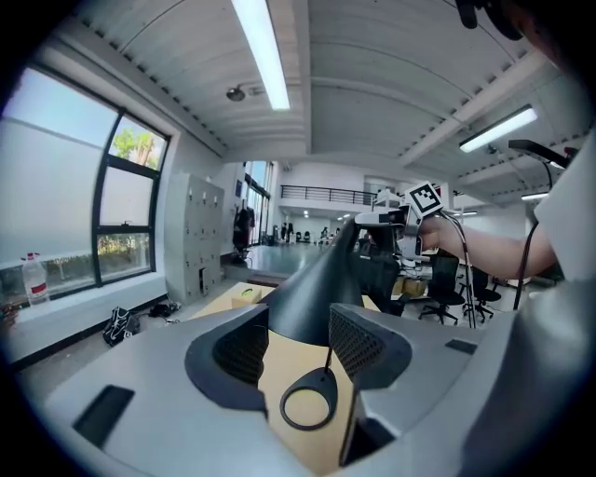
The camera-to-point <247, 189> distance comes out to 4.29 m.
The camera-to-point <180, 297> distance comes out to 1.59 m.
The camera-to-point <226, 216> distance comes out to 3.30 m.
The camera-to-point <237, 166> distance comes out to 3.46 m.
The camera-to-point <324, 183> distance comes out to 4.82 m.
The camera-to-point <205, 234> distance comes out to 1.98 m.
